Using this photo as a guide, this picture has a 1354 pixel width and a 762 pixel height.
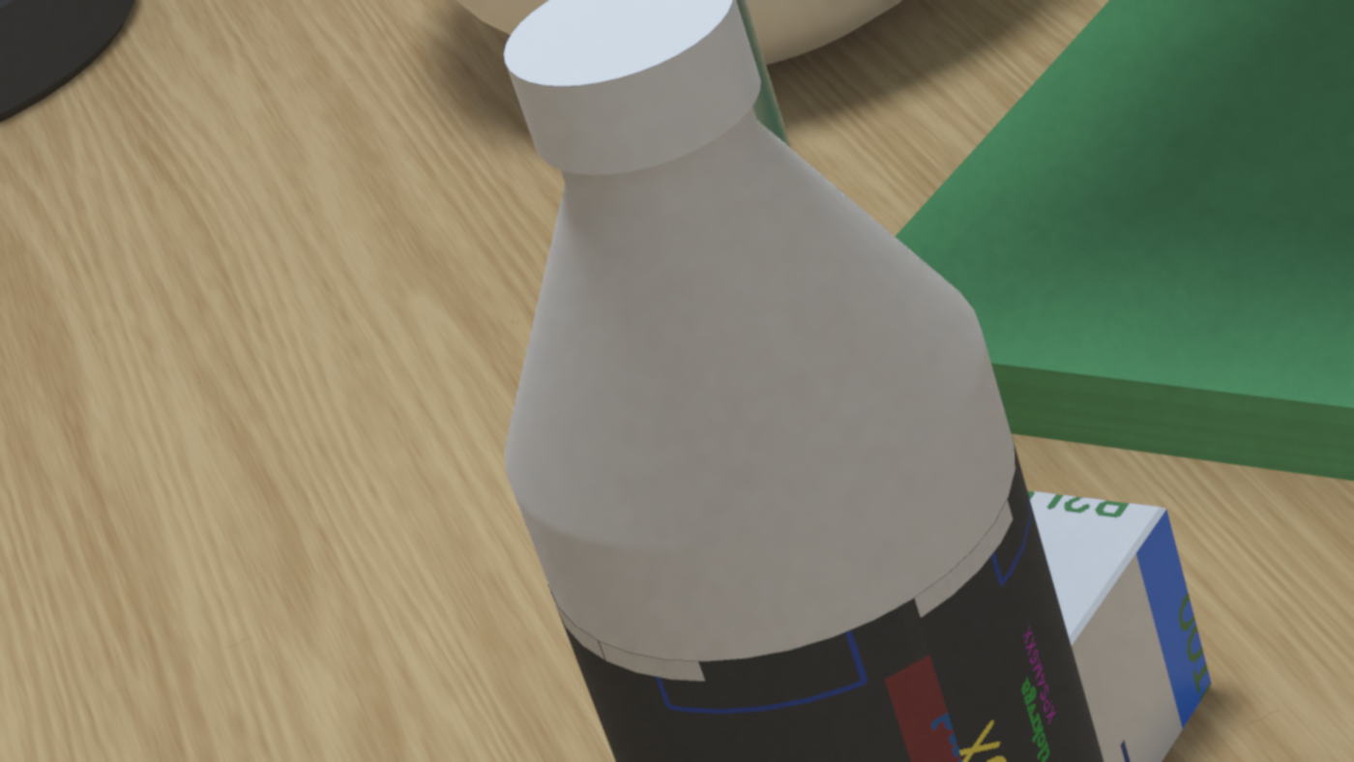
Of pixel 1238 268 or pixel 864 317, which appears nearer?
pixel 864 317

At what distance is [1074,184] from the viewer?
70.2 cm

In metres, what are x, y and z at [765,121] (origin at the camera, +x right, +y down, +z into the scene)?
(0.017, -0.050, 0.648)

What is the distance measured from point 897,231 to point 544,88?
332mm

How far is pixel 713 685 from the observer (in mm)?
440

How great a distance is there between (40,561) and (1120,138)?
0.815 feet

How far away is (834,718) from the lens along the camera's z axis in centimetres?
44.1

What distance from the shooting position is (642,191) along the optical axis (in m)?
0.422

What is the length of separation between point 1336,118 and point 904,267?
0.276m

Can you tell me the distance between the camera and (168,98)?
0.908m

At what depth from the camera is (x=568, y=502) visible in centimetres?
43.7

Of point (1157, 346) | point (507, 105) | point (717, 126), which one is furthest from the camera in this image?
point (507, 105)

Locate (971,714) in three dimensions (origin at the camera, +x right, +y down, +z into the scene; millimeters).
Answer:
(39, 44, 449)

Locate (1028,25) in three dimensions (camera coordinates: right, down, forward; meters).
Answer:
(0.084, -0.085, 0.803)

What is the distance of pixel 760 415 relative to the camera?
424 mm

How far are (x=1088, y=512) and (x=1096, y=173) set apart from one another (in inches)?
6.01

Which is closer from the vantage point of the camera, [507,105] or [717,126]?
[717,126]

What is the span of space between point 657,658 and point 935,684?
3.7cm

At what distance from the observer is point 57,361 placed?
2.632 feet

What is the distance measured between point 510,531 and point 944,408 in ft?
0.862

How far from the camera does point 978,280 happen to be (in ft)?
2.236

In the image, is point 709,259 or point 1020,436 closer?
point 709,259

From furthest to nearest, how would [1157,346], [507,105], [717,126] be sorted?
[507,105] > [1157,346] > [717,126]
